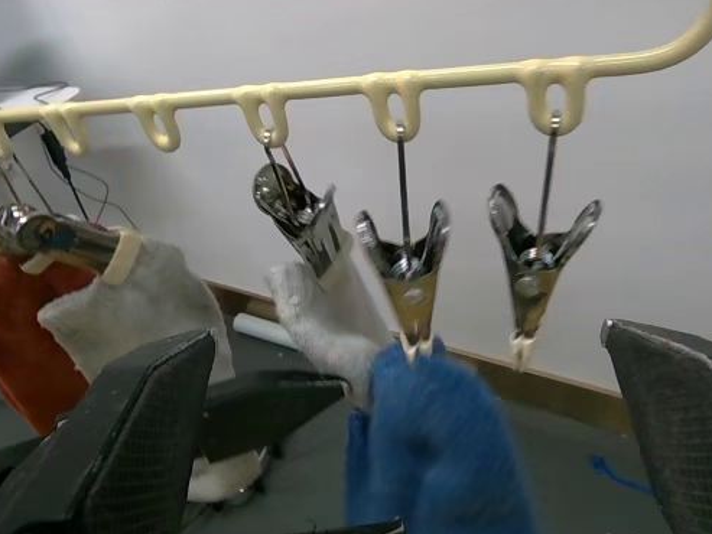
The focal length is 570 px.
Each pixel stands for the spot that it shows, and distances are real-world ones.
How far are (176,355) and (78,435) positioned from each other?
21 mm

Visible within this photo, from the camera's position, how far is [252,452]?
0.646 ft

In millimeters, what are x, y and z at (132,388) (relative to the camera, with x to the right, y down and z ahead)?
(-30, 16, 75)

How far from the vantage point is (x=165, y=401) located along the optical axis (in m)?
0.080

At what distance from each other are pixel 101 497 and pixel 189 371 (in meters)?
0.029

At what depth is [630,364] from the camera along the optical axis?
0.095 meters

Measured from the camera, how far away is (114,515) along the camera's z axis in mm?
65

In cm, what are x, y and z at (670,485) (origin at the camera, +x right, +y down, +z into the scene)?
(4.6, 3.2, 8.0)

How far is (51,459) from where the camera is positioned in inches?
2.55

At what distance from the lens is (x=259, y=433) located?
0.177m

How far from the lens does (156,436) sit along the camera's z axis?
0.076 m

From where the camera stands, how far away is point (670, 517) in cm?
8.2

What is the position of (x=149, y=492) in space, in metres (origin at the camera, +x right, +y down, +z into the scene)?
(-0.027, 0.030, 0.073)

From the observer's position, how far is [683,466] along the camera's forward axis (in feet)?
0.251
